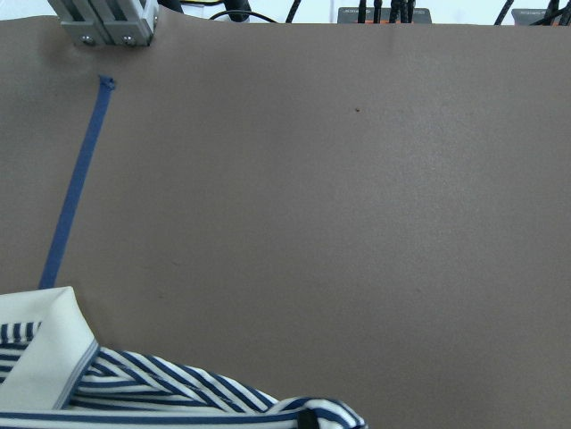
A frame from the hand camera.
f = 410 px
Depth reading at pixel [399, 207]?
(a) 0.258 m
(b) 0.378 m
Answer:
(a) 0.258 m
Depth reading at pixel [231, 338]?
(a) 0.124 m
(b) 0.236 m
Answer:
(b) 0.236 m
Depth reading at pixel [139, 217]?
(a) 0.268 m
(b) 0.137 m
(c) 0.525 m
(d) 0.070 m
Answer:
(a) 0.268 m
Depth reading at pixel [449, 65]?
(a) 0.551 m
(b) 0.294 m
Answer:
(b) 0.294 m
